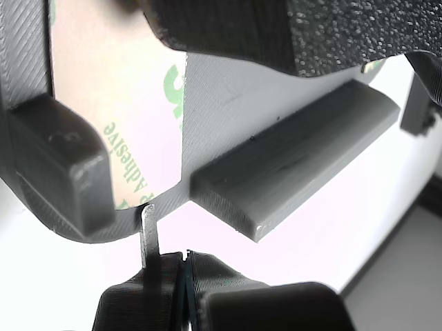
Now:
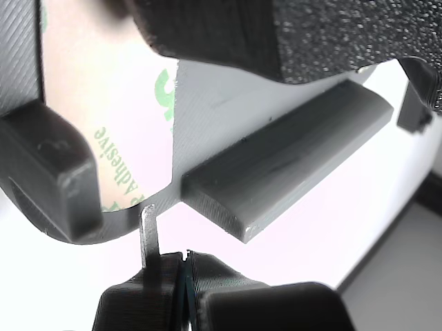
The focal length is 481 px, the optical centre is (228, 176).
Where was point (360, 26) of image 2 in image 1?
[372, 18]
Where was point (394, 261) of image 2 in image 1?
[398, 264]
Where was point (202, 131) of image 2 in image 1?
[210, 129]
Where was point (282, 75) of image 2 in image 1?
[295, 67]
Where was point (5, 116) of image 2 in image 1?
[13, 109]
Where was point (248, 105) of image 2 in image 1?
[257, 104]
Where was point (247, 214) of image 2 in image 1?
[258, 212]
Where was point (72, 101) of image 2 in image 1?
[81, 95]
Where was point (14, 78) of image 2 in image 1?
[23, 71]
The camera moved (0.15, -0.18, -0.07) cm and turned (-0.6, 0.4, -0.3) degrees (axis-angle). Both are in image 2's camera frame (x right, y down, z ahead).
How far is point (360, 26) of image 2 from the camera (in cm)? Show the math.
In image 1: (372, 18)
Lens distortion: too large to triangulate
Depth ≈ 6.0 cm
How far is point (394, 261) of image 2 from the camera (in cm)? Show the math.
In image 1: (398, 264)
Lens distortion: too large to triangulate
Depth ≈ 81.0 cm
